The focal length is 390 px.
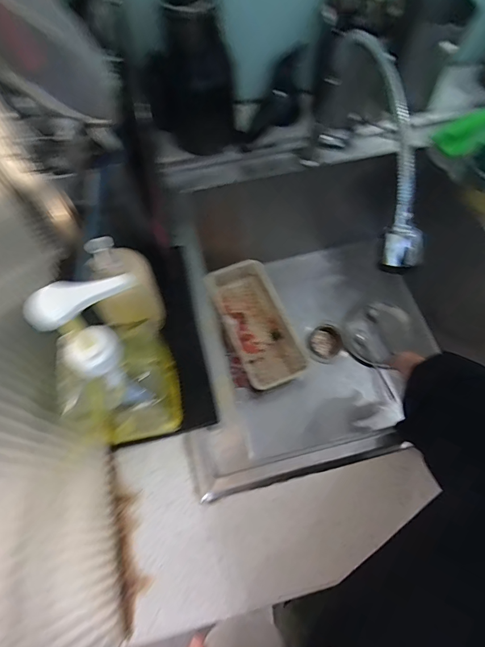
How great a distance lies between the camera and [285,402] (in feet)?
2.80

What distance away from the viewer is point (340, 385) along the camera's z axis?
33.13 inches

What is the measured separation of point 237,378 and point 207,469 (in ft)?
1.17

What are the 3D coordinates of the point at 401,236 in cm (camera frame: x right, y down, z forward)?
(19.5, -10.7, 47.3)

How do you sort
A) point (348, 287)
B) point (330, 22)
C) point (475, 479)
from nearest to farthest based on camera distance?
1. point (475, 479)
2. point (330, 22)
3. point (348, 287)

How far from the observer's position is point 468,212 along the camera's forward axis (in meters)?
0.69

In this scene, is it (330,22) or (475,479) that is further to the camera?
(330,22)

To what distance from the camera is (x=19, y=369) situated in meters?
0.64

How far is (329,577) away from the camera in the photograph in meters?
0.45

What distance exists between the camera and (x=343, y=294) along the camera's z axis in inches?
37.61

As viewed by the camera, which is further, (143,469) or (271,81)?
(271,81)

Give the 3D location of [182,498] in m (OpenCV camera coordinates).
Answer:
(-0.075, 0.218, 0.481)

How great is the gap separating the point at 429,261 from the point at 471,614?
0.67 metres

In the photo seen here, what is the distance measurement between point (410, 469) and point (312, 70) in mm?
667

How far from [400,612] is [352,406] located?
426mm

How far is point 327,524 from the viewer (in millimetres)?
475

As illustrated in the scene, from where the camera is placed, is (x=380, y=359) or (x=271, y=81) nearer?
(x=271, y=81)

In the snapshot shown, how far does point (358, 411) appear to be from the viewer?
0.82m

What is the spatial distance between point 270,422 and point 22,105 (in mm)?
685

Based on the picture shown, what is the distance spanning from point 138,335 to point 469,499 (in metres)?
0.42

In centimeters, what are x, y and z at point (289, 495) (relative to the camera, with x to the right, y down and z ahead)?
(5.9, 21.5, 48.3)

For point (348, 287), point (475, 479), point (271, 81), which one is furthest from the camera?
point (348, 287)

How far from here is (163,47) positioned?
0.62 meters
